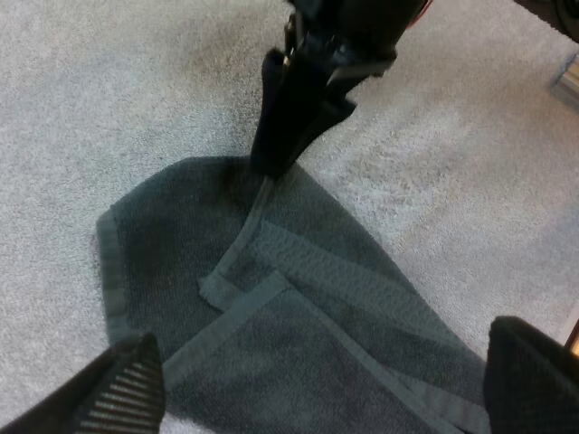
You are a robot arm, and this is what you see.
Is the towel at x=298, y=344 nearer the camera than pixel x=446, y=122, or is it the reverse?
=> The towel at x=298, y=344.
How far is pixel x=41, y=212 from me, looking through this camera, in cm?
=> 37.2 cm.
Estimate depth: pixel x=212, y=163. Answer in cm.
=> 40.8 cm.
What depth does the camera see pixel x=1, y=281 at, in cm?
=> 34.5 cm.
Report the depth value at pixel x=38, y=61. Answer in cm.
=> 43.1 cm.
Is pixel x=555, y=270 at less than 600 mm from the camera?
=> Yep.
